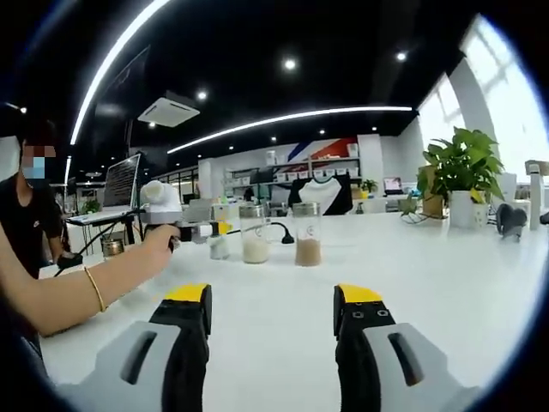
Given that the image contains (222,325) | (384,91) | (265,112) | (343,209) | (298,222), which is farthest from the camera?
(265,112)

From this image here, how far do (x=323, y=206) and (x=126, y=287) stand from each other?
1.100 meters

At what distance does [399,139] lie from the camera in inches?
157.93

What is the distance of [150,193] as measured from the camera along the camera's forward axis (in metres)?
0.248

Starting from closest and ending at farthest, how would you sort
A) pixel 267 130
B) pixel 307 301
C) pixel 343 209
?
pixel 307 301 < pixel 343 209 < pixel 267 130

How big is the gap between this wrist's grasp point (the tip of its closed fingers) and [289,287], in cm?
15.0

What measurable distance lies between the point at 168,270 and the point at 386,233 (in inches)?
23.94

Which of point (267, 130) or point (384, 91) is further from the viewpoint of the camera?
point (267, 130)

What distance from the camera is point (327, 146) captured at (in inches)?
197.55

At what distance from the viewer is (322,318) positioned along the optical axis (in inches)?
6.77

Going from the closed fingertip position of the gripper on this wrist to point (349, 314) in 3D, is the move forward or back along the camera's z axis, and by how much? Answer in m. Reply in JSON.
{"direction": "back", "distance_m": 0.059}

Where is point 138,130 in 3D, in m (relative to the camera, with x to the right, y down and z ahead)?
(-3.263, -1.843, 3.245)

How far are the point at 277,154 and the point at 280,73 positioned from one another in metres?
3.238

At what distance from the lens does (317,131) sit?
16.320ft

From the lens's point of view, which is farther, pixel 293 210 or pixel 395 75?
pixel 395 75

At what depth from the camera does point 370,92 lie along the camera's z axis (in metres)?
2.805

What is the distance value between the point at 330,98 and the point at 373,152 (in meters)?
2.084

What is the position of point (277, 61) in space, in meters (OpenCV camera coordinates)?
(0.082, -2.217, 2.115)

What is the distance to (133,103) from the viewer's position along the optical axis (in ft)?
1.520

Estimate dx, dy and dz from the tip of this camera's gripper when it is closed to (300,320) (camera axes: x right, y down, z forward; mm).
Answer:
(21, 75, 47)

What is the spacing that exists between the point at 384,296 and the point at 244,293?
203 mm

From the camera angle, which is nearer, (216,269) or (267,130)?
(216,269)

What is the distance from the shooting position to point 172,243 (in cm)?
28.6

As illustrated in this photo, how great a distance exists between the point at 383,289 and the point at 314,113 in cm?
395.5

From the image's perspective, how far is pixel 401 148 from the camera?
3987 millimetres

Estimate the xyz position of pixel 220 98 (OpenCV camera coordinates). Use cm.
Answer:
(-101.3, -213.6, 302.1)

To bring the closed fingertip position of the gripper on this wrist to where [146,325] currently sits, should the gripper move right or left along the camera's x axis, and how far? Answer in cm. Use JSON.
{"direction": "left", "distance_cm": 6.6}
